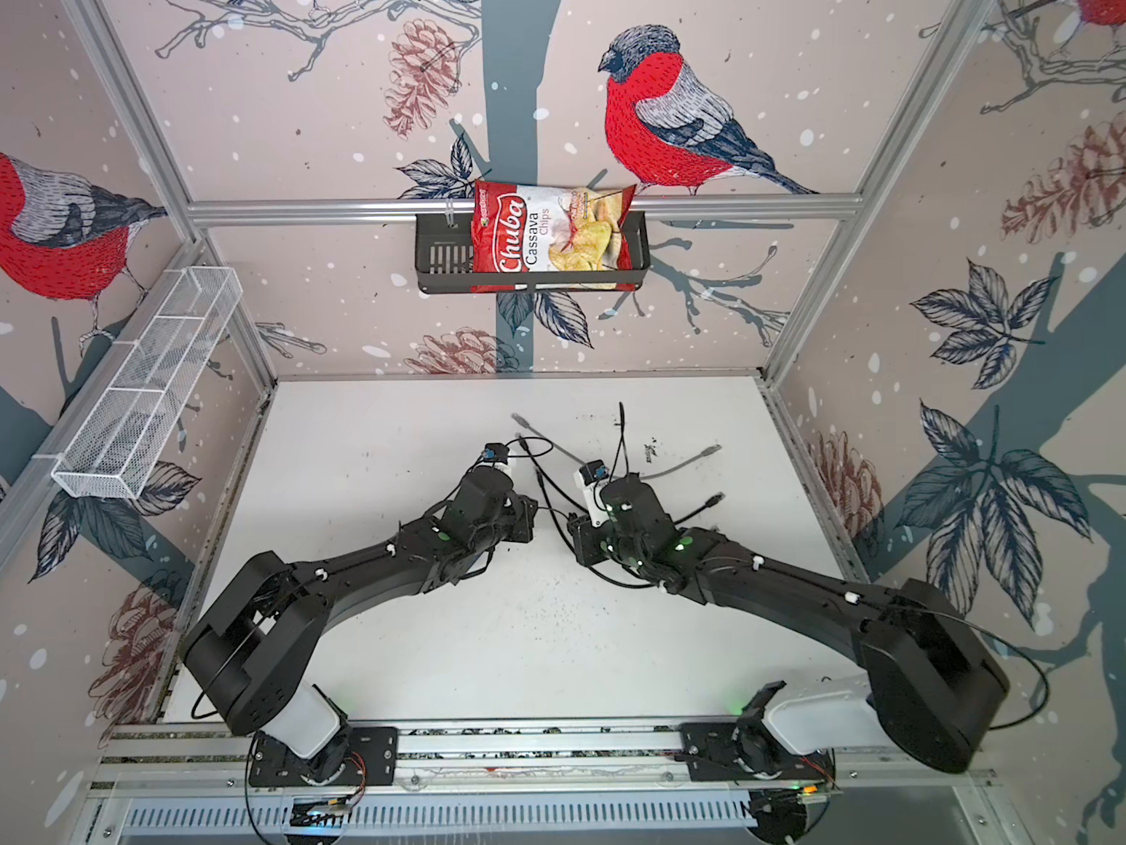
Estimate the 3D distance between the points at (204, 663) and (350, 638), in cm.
43.6
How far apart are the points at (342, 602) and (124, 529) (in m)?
0.529
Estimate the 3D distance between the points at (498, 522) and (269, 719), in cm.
36.8
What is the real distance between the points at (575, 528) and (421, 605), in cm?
31.2
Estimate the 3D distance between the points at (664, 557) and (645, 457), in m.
0.485
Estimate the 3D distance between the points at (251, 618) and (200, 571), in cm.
60.4
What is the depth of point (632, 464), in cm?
108.2
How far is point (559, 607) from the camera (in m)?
0.889
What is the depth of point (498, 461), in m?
0.787
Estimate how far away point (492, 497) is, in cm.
67.8
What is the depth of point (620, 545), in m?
0.722
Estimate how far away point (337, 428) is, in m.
1.157
